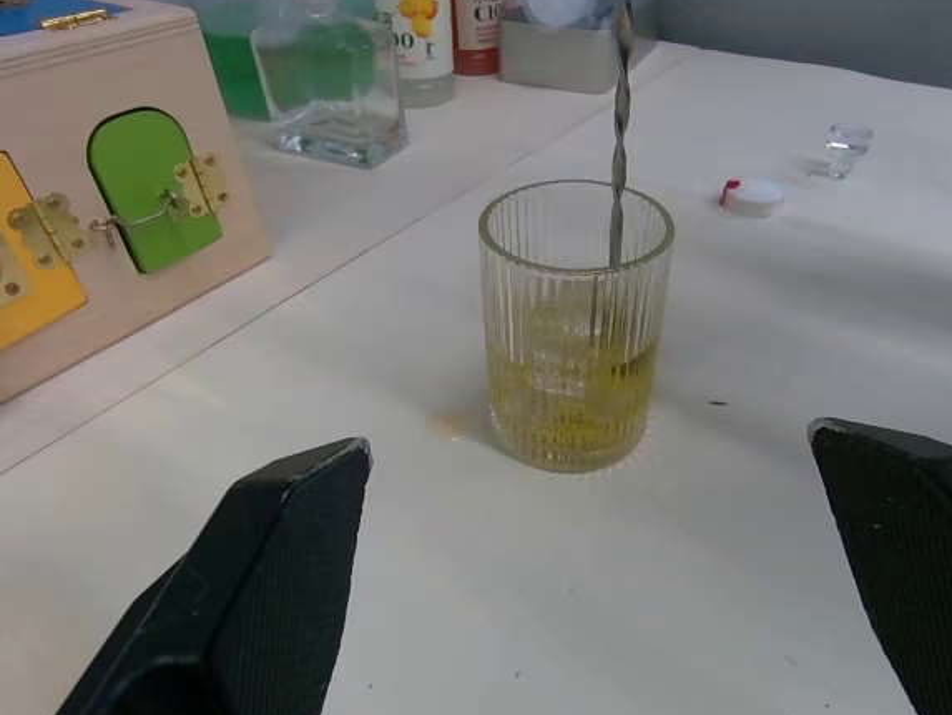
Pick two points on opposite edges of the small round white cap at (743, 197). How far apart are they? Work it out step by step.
Actual span ≈ 3.9 cm
Edges: (721, 197), (783, 197)
Span in pixels = 783 − 721 = 62 px
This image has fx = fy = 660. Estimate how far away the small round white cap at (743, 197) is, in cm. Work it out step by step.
Distance from the camera = focal length × actual span ÷ span in pixels = 660 × 3.9 ÷ 62 = 41.5 cm
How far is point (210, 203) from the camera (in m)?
0.333
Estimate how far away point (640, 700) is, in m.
0.193
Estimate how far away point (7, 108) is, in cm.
25.6
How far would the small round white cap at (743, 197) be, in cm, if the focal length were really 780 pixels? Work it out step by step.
Distance from the camera = focal length × actual span ÷ span in pixels = 780 × 3.9 ÷ 62 = 49.1 cm
